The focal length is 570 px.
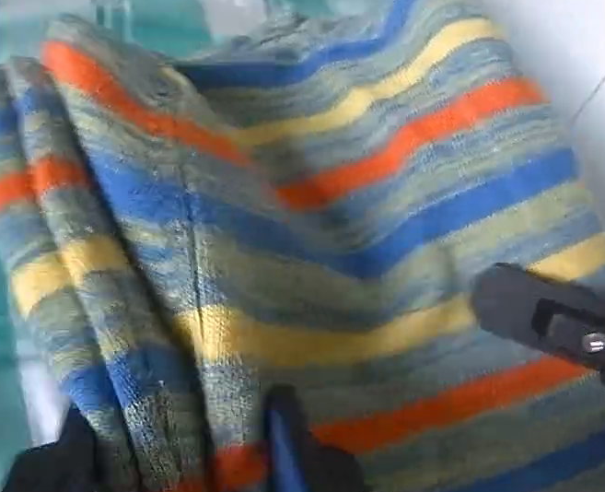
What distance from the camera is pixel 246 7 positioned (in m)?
0.486

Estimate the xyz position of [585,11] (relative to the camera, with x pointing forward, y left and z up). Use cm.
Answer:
(113.6, -68.9, 53.3)

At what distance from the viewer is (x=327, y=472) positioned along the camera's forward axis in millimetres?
84

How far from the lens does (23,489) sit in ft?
0.234

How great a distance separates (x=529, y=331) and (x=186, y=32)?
1.204 feet

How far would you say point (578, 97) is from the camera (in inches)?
46.54

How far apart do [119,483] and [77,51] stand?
107 millimetres

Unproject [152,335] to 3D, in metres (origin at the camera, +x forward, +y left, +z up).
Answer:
(0.101, 0.027, -0.017)

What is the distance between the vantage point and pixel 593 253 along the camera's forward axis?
6.06 inches

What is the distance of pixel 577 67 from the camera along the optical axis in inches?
46.35

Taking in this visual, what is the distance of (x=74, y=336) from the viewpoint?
9.6 centimetres

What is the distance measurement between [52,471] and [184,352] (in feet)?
0.115

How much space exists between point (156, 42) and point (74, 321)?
1.109 feet

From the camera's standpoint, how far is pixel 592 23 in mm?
1124

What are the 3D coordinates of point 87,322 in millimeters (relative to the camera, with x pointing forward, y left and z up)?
(98, 39, -14)

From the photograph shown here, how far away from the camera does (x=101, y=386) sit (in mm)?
93
